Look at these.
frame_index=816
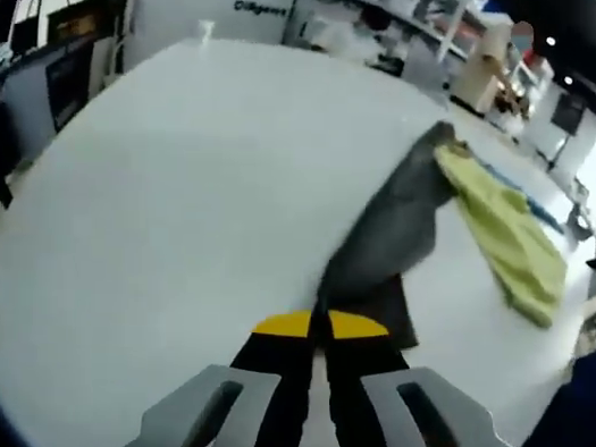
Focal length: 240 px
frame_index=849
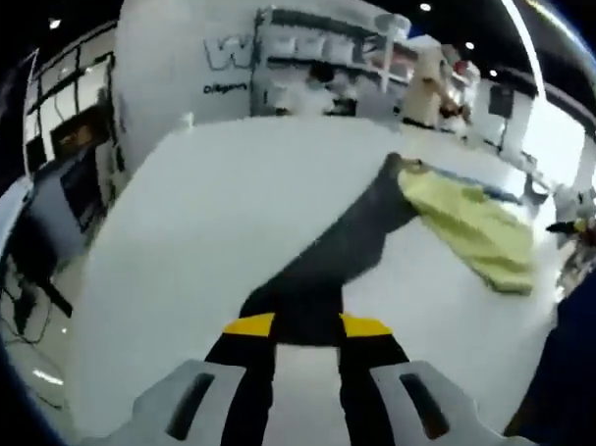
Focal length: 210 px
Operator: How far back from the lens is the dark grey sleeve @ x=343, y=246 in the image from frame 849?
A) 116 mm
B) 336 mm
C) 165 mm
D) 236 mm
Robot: D
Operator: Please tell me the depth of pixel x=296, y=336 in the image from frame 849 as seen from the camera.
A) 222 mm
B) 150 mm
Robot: B
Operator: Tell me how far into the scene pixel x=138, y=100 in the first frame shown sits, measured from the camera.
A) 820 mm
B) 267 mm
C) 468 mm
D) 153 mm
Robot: B
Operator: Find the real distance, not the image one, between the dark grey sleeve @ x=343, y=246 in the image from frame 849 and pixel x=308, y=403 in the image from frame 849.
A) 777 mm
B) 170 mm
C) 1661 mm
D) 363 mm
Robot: B
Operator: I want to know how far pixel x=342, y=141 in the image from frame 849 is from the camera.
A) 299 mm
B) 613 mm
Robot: B
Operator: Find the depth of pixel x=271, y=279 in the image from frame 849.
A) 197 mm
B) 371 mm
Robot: A
